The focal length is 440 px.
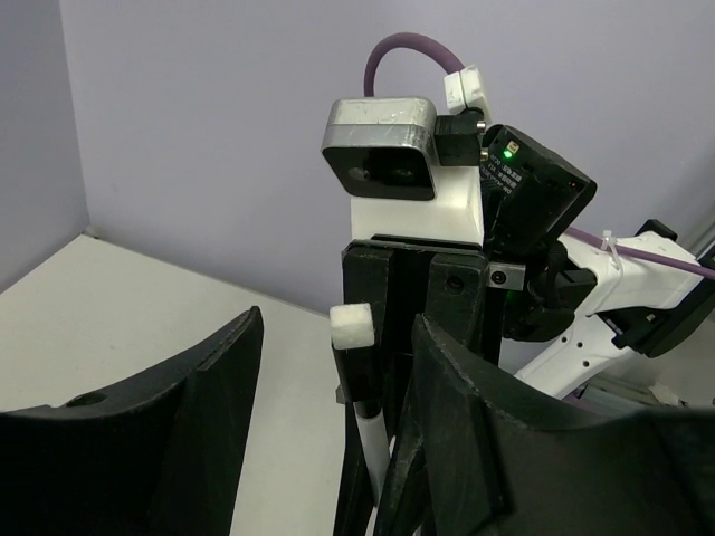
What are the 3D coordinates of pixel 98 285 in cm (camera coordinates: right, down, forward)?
(-44.5, 2.5, 75.1)

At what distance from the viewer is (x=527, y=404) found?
7.5 centimetres

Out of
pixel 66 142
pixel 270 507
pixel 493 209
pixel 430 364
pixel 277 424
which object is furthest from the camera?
pixel 66 142

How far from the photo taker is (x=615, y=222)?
26.87 inches

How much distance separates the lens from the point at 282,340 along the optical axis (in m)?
0.77

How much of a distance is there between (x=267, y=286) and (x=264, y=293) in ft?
0.06

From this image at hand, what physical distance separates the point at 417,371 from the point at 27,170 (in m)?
0.77

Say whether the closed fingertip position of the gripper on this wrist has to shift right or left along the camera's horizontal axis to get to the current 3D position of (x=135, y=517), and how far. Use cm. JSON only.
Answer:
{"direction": "left", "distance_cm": 2.9}

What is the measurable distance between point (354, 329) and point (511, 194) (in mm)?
151

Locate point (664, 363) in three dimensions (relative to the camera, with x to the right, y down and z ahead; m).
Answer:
(0.638, 0.192, 0.895)

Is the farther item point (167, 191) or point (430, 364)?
point (167, 191)

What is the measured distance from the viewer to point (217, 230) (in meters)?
0.82

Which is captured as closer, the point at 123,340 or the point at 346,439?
the point at 346,439

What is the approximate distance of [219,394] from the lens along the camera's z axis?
10.1cm

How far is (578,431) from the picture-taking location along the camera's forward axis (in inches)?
1.66

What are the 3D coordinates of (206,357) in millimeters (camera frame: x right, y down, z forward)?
(-34, 20, 100)

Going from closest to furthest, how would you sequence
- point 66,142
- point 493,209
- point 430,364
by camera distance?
point 430,364 → point 493,209 → point 66,142

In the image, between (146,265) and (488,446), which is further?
(146,265)

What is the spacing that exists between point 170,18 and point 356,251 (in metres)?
0.62

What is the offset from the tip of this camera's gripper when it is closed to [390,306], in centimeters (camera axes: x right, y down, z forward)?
(2.0, -0.3, 3.6)

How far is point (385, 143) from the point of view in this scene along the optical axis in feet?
0.52

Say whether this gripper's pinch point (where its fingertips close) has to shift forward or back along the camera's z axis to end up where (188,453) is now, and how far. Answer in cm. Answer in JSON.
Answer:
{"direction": "back", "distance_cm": 6.6}

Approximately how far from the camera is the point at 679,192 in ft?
2.10

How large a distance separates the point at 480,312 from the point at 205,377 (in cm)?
11.6

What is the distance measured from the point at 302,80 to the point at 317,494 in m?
0.58

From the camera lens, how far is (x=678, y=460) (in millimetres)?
32

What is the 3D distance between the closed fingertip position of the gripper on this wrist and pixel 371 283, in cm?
3.6
